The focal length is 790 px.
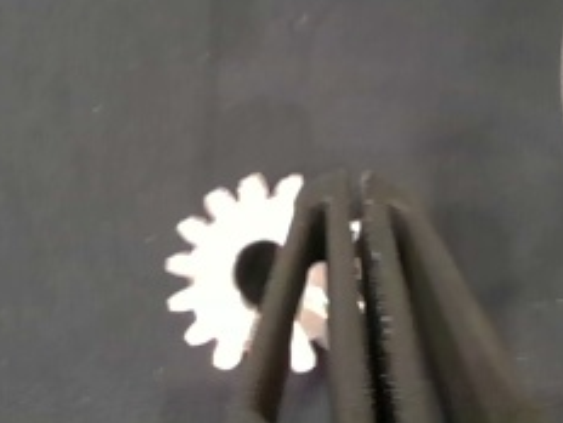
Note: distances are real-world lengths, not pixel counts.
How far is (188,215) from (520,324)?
8.4 cm

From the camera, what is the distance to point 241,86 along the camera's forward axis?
193mm

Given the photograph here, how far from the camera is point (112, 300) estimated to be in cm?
19.2

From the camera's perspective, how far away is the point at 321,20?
0.633 feet

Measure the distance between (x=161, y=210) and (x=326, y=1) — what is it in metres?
0.065

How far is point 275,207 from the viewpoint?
16.7 cm

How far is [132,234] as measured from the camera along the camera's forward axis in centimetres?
19.3

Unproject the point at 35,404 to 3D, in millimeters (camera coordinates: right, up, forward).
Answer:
(-60, -47, 192)

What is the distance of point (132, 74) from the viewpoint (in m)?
0.195

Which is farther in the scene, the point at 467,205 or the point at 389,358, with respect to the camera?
the point at 467,205

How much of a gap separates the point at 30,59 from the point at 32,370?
77 millimetres

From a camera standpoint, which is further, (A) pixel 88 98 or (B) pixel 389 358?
(A) pixel 88 98

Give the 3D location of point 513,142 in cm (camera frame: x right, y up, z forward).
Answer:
(5.6, 1.7, 18.9)

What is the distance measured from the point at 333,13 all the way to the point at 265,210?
0.187 ft

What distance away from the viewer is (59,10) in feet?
0.645

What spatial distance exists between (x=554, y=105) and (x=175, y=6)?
0.095 m

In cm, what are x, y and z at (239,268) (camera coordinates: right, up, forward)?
(-0.9, -1.2, 17.0)

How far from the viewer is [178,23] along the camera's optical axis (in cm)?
19.5

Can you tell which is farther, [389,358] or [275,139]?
[275,139]

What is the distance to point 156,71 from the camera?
7.65 inches

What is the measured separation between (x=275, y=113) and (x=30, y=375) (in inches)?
3.46
